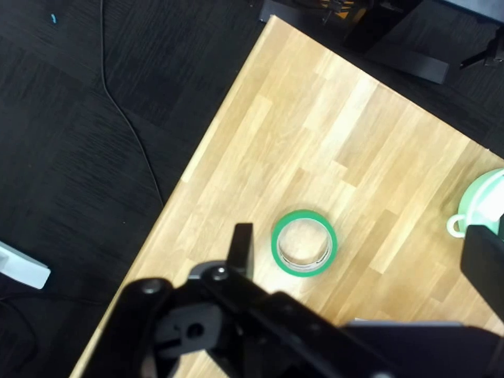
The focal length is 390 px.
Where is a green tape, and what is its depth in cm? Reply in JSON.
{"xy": [311, 269], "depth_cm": 58.3}
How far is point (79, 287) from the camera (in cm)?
139.1
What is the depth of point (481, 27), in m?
1.322
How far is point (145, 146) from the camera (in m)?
1.317
